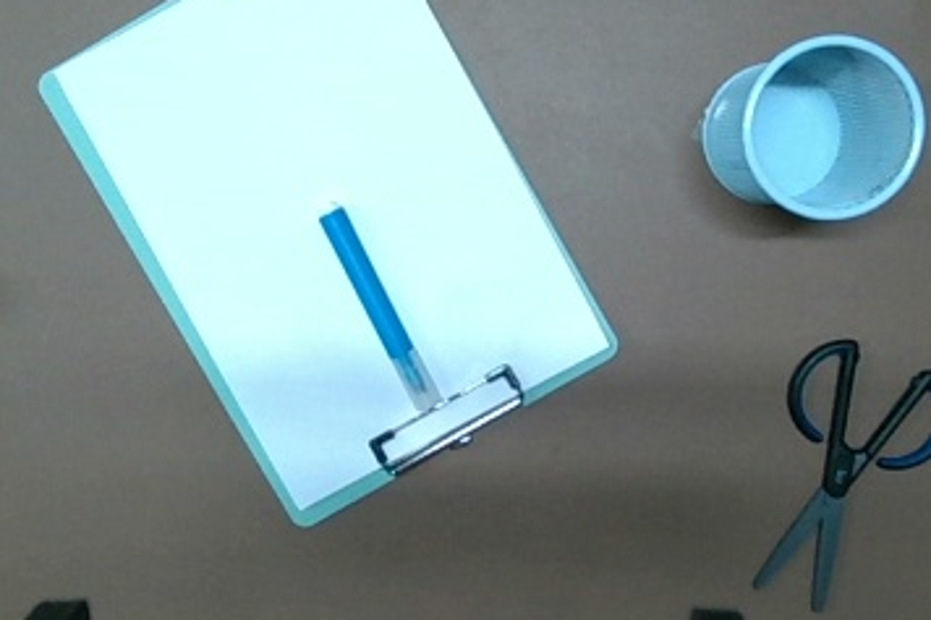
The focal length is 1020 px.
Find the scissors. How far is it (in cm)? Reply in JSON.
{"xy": [846, 459], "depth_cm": 59.7}
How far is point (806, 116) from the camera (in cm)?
57.4
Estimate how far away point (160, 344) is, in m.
0.601
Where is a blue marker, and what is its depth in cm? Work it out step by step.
Position in the image: (336, 221)
Opposite edges: (329, 211), (431, 408)
Span in the image = sqrt((431 - 329)^2 + (408 - 211)^2) = 222 px
Real span ≈ 13.0 cm
Distance = focal length * real span / span in the image = 1020 * 13.0 / 222 = 59.7 cm
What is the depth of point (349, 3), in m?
0.585
